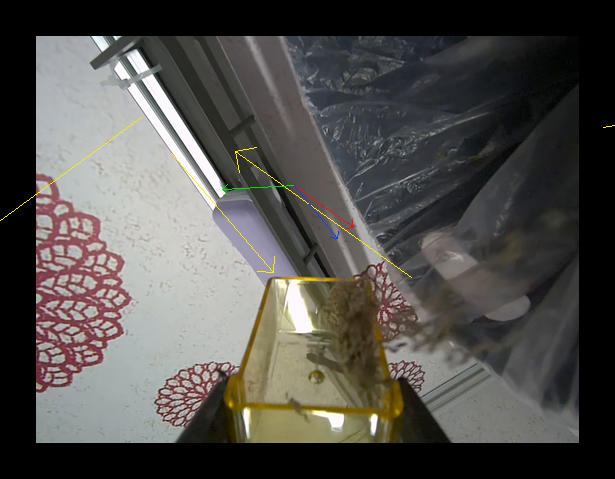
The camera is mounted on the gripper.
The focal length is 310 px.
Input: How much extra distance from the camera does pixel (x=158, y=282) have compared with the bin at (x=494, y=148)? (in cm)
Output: 23.7cm
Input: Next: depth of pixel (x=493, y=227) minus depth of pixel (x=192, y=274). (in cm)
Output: -27.2cm
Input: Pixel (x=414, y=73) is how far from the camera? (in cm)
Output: 20.0cm
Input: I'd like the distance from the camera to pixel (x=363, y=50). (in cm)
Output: 19.6cm
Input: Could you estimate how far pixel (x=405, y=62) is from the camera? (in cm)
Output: 19.9cm
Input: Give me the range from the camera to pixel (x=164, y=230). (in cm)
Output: 39.7cm
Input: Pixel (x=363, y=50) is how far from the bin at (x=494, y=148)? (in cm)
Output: 10.4cm
